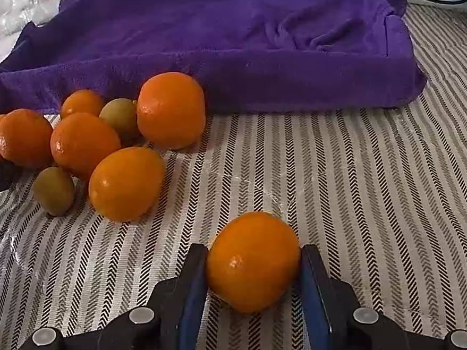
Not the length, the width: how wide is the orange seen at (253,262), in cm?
3.0 centimetres
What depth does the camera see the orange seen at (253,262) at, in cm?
10.1 centimetres
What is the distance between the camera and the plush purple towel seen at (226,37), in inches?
10.1 inches
